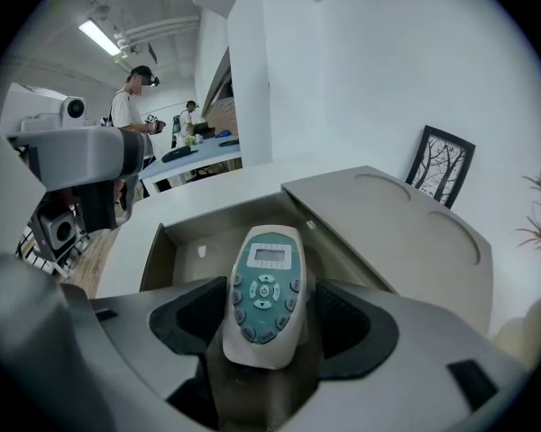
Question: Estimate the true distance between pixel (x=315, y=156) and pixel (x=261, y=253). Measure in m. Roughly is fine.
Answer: Roughly 0.44 m

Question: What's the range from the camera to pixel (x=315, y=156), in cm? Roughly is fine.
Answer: Roughly 44 cm

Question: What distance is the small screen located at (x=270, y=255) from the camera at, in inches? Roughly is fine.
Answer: Roughly 4 in

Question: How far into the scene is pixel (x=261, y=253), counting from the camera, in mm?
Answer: Roughly 96 mm

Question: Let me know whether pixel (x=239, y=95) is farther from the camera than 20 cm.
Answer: Yes

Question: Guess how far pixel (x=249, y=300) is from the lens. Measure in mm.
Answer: Roughly 78 mm

